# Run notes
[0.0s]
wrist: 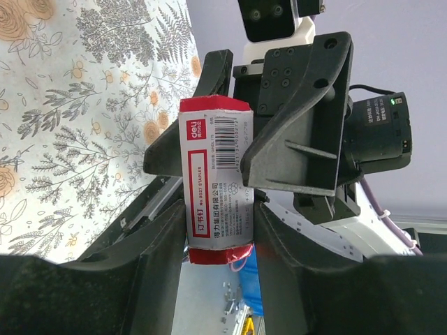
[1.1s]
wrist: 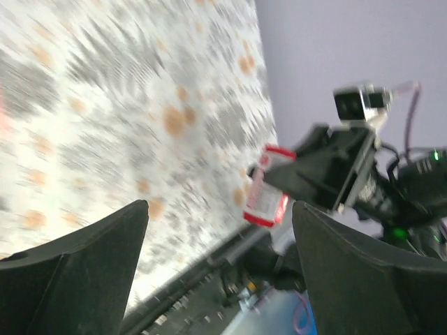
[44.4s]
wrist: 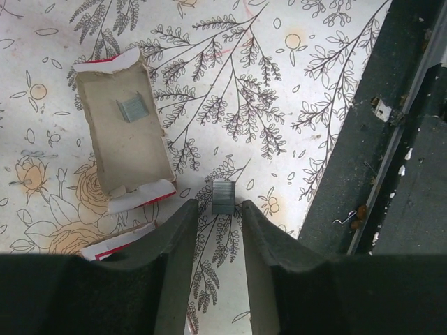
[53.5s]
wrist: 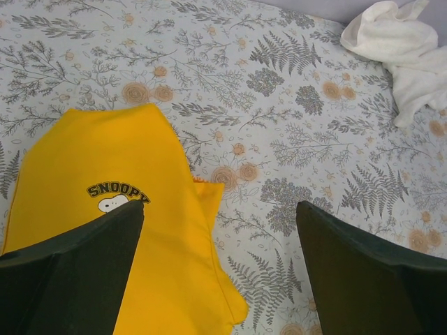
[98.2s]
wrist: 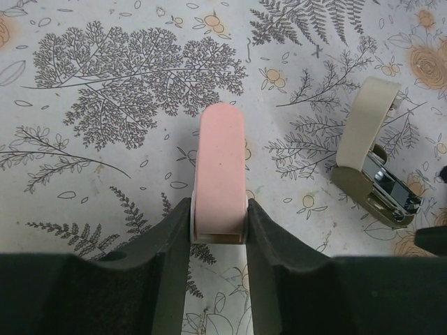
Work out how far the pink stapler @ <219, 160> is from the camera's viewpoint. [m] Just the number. 0.134
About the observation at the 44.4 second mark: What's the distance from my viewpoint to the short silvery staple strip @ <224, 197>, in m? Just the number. 0.152
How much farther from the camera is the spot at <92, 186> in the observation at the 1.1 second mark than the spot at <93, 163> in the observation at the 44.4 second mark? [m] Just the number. 0.172
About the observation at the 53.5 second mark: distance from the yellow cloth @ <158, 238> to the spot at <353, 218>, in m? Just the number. 0.327
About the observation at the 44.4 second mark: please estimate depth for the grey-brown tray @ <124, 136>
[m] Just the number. 0.152
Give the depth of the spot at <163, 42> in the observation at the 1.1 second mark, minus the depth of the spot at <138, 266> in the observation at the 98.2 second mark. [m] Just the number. 0.369
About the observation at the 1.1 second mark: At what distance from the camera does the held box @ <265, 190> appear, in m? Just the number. 0.277
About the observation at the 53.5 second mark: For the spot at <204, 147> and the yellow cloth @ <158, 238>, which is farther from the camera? spot at <204, 147>
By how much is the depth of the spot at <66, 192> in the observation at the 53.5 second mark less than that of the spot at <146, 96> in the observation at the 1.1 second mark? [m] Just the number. 0.121
